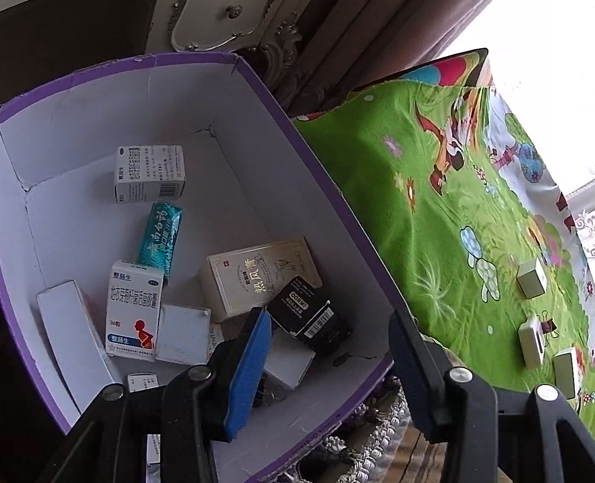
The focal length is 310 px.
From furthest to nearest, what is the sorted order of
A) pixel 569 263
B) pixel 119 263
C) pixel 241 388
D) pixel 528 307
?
pixel 569 263, pixel 528 307, pixel 119 263, pixel 241 388

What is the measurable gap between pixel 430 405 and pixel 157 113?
12.79 inches

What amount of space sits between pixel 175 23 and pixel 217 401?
51.3 cm

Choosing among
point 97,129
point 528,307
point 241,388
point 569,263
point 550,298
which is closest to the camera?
point 241,388

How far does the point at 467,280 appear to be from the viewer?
0.948 feet

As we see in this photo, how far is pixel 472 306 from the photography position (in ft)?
0.913

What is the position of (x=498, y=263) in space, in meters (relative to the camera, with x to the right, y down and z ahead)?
(0.265, 0.032, 0.343)

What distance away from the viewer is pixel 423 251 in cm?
27.4

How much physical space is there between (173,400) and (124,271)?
0.160 metres

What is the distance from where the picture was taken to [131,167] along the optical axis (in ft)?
0.799

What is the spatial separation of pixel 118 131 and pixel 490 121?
65.9 cm

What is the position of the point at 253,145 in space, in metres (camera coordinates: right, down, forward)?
(-0.045, -0.095, 0.295)

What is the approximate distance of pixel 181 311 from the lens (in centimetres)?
21.8

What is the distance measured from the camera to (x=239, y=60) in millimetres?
258

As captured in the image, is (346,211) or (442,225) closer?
(346,211)

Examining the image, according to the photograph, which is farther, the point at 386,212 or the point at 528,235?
the point at 528,235

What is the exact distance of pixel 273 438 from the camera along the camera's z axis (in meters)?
0.177

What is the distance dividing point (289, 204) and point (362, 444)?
0.698 ft

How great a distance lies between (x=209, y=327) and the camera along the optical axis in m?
0.227

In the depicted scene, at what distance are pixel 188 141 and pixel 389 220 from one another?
9.48 inches

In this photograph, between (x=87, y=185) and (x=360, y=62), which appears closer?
(x=87, y=185)

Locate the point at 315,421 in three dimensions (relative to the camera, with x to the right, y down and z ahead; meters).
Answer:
(0.010, 0.119, 0.178)

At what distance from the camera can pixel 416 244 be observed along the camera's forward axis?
271mm
